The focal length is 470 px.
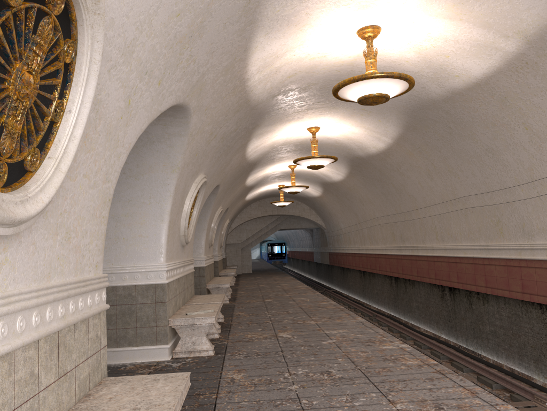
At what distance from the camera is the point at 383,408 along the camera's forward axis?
3915 mm

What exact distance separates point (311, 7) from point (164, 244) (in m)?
3.41

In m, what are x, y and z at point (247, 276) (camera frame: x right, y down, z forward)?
(-1.30, 3.50, 23.28)

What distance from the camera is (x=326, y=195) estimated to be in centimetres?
1977

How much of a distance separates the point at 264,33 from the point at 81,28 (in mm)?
3056

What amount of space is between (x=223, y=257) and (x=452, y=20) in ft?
64.6

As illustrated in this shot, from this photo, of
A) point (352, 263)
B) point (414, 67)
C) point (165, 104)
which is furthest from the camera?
point (352, 263)

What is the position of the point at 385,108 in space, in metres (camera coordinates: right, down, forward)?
(2.09, -1.80, 8.81)

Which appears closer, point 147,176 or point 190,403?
point 190,403

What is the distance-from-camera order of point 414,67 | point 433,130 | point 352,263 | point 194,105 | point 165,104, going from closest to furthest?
point 165,104
point 194,105
point 414,67
point 433,130
point 352,263

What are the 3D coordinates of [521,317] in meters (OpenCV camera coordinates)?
(4.22, 1.90, 8.08)

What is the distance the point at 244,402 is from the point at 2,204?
3064 mm

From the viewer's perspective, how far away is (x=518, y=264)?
25.9 ft

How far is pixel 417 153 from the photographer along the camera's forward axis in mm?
10022

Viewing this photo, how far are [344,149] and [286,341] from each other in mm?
6748

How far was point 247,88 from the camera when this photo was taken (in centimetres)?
632

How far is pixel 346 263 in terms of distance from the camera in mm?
21434

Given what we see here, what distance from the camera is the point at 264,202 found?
82.0 ft

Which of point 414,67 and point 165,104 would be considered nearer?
point 165,104

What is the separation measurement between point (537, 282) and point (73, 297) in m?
7.06

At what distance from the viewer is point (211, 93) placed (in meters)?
5.34

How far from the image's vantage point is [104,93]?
9.39ft

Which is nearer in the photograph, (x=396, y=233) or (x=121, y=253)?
(x=121, y=253)
